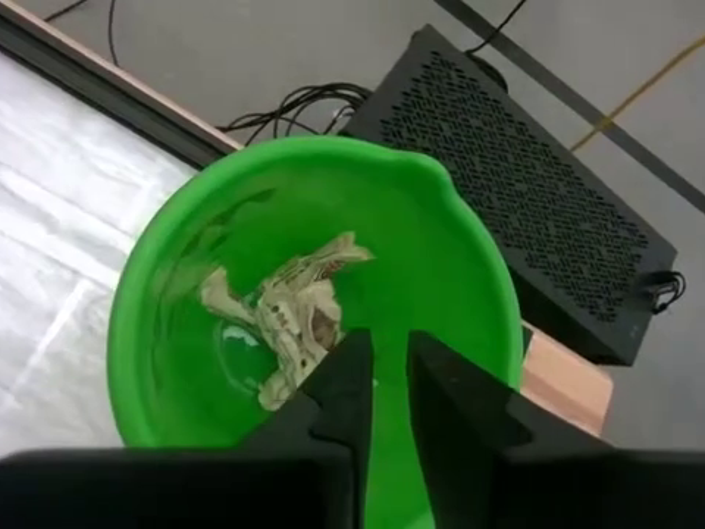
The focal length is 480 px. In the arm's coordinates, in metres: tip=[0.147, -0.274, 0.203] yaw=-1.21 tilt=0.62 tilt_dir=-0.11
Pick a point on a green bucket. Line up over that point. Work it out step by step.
Green bucket: at (403, 279)
Going straight down, the gripper lands at: (261, 352)
Gap right in the image ≈ 0.069 m
Gap up in the image ≈ 0.040 m
Image right, in the arm's axes = (cos(yaw), sin(yaw)) = (cos(-1.21), sin(-1.21)) = (0.353, -0.936)
Image up, in the arm's axes = (-sin(yaw), cos(yaw)) = (0.936, 0.353)
Move = gap right · image right + gap up · image up = 0.069 · (0.353, -0.936) + 0.040 · (0.936, 0.353) = (0.062, -0.050) m
Target = tip + move = (0.147, -0.274) + (0.062, -0.050) = (0.209, -0.324) m
Length of the move = √(0.062² + (-0.050)²) = 0.080 m
Lined up before the move (within 0.02 m)? 0.080 ≥ 0.02, so no
